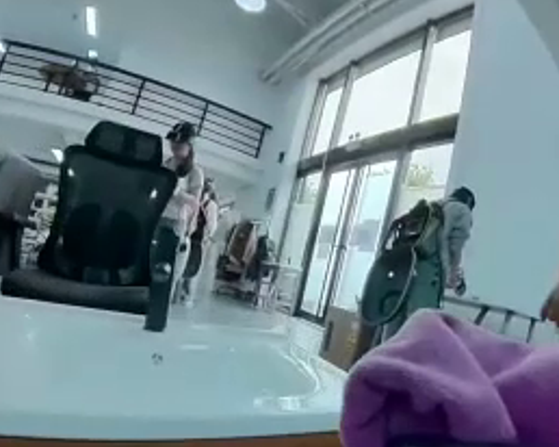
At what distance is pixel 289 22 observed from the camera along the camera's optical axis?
619.9 centimetres

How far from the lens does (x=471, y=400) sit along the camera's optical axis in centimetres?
8.4

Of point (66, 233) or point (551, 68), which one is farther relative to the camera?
point (551, 68)

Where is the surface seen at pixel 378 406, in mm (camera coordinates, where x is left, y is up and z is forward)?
(-33, -61, 96)

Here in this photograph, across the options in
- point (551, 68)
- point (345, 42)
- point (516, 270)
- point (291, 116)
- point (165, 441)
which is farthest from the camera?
point (291, 116)

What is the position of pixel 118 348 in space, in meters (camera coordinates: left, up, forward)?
(0.239, -0.167, 0.433)

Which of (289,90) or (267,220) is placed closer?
(267,220)

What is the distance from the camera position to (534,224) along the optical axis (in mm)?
1945

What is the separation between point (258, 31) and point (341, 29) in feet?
6.235

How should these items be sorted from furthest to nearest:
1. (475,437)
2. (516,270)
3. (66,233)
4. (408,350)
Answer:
1. (516,270)
2. (66,233)
3. (408,350)
4. (475,437)

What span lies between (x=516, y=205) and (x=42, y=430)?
8.965ft

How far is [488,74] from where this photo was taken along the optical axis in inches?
108.50

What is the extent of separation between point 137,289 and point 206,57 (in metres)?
5.750

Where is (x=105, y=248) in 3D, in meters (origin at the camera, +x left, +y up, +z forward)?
(0.738, -0.075, 1.348)

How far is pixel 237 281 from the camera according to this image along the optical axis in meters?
5.085

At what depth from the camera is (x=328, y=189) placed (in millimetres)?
4941

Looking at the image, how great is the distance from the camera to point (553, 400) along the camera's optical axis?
7.6 centimetres

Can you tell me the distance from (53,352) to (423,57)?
490.4cm

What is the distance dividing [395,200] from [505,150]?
4.833 ft

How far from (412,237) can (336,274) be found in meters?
2.555

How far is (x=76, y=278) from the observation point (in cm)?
128.3

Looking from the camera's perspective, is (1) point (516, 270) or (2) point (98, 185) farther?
(1) point (516, 270)

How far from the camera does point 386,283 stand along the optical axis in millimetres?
1661
